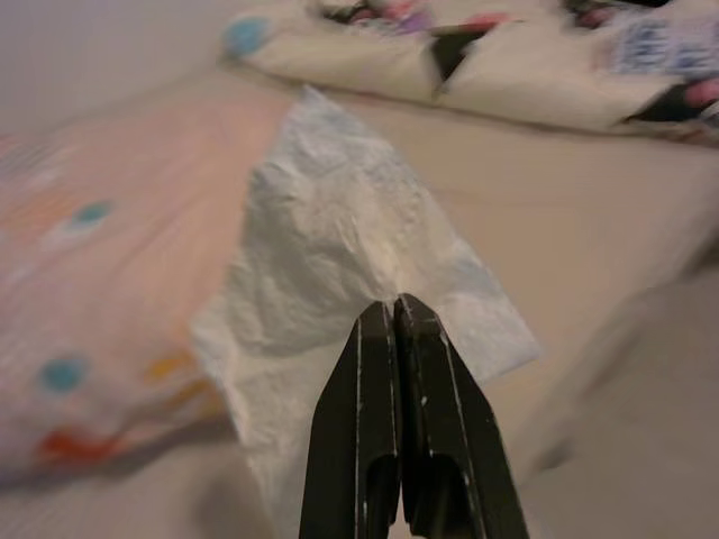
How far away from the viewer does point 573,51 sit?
Roughly 85.8 cm.
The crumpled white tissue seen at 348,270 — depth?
Roughly 12.5 cm.
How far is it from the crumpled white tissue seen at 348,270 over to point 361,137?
Roughly 5.2 cm.
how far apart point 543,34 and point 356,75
Roughly 37.8 cm.
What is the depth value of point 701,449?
Roughly 81.0 cm.
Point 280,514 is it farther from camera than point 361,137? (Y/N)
N.
